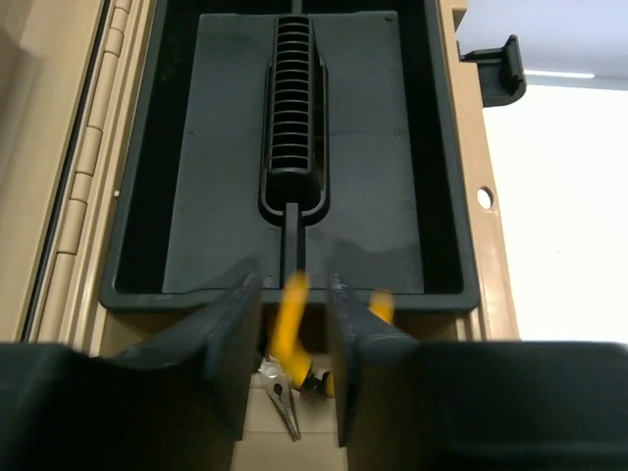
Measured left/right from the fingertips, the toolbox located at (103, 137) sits 5in left.
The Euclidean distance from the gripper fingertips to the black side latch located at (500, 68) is 11in.
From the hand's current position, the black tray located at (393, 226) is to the right.
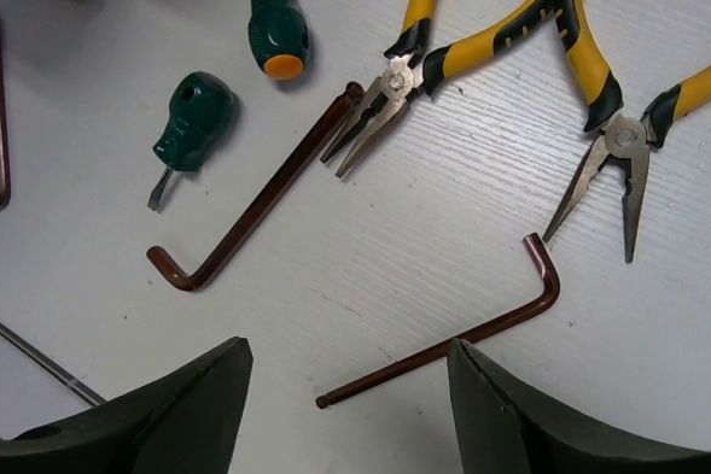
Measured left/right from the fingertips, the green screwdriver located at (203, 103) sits 4in left.
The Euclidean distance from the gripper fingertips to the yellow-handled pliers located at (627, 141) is 7in.
